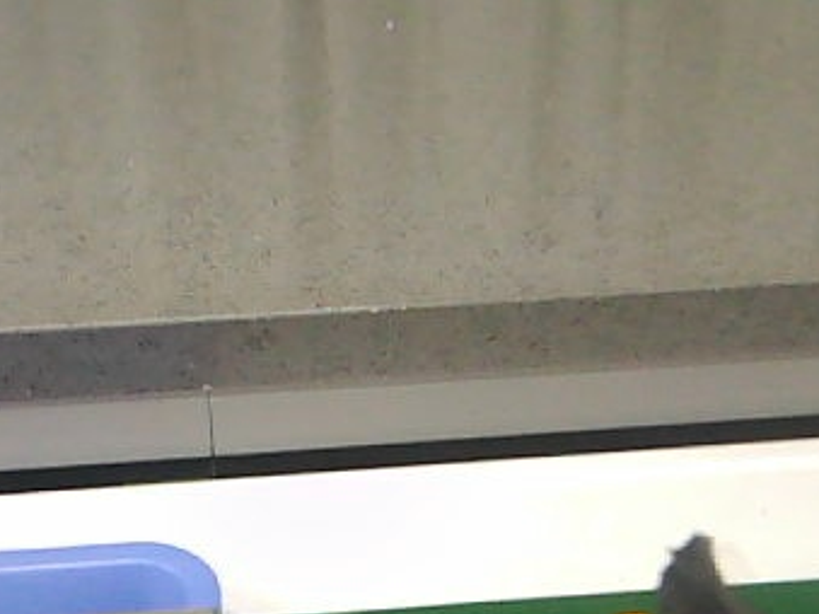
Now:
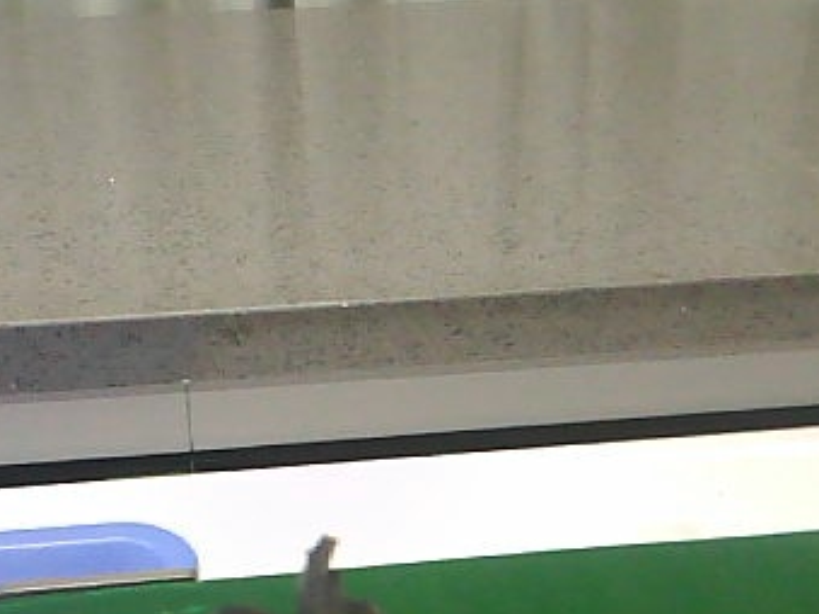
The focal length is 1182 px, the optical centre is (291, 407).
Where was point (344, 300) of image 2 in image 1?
[373, 305]
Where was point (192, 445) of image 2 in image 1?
[214, 451]
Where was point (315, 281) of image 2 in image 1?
[343, 282]
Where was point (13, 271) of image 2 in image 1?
[27, 268]
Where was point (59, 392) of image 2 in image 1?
[76, 398]
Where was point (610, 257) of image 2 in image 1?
[654, 257]
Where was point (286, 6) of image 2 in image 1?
out of view
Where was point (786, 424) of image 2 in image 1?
out of view
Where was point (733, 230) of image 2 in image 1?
[785, 228]
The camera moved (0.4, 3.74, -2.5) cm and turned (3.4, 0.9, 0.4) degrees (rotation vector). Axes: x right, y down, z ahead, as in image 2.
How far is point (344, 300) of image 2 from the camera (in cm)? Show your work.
Match in image 1: (373, 305)
Lens distortion: small
Corrected for the turn = (373, 305) rotated by (-3.4, -0.9, -0.4) degrees = (354, 375)
Parallax in y = 375 - 300 = 75 px
Pixels from centre = 375 - 407 = -32 px
Depth = (focal length * move down - pixels from centre * move ahead) / parallax = (1182 * 3.74 - (-32) * (-2.5)) / 75 = (4420.68 - 80) / 75 = 4340.68 / 75 = 57.9 cm
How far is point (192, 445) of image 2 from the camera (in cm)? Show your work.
Match in image 1: (214, 451)
Lens distortion: small
Corrected for the turn = (214, 451) rotated by (-3.4, -0.9, -0.4) degrees = (196, 522)
Parallax in y = 522 - 445 = 77 px
Pixels from centre = 522 - 407 = 115 px
Depth = (focal length * move down - pixels from centre * move ahead) / parallax = (1182 * 3.74 - 115 * (-2.5)) / 77 = (4420.68 - (-287.5)) / 77 = 4708.18 / 77 = 61.1 cm
